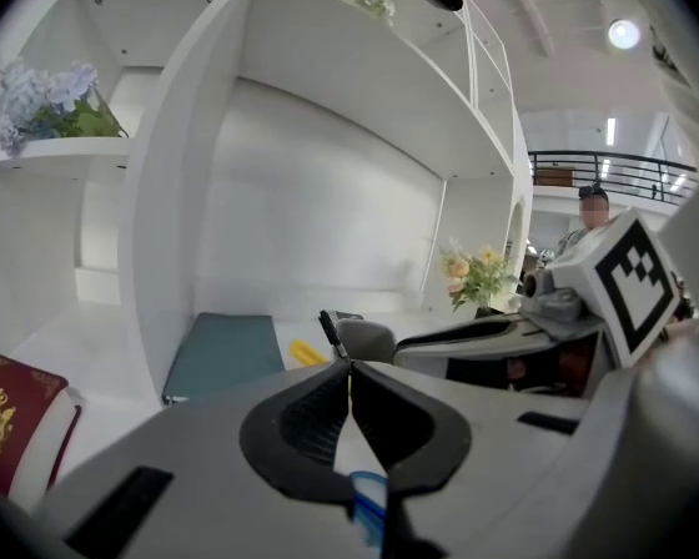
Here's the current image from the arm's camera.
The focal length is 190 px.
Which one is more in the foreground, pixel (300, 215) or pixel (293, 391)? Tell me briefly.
Pixel (293, 391) is nearer.

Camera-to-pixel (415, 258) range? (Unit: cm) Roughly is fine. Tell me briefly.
Approximately 63 cm.

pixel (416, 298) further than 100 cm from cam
nope

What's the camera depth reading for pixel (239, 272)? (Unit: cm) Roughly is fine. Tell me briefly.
Around 36 cm.

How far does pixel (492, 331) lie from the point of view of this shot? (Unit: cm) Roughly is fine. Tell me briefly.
13 cm, roughly.

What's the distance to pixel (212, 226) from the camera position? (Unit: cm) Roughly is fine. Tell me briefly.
It's about 31 cm away.

